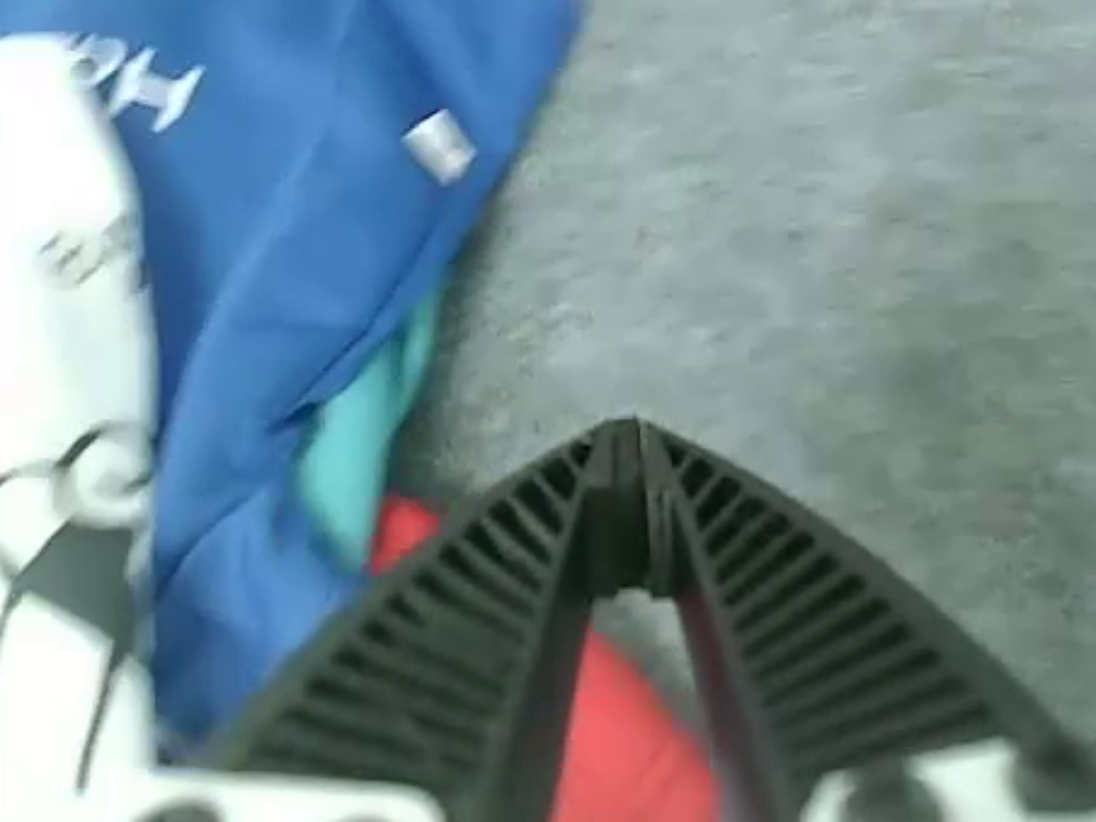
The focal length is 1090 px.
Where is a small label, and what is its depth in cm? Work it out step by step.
Location: (437, 144)
Endpoints: (421, 121), (462, 175)
Span in the image = √((462 - 421)² + (175 - 121)²) = 68 px
Physical span ≈ 2.0 cm
Depth = focal length · physical span / span in the image = 1090 · 2.0 / 68 = 32.1 cm
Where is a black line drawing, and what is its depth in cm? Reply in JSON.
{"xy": [83, 573], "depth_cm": 21.6}
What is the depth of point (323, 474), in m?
0.25
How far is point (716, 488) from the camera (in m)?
0.12
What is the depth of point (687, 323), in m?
0.30
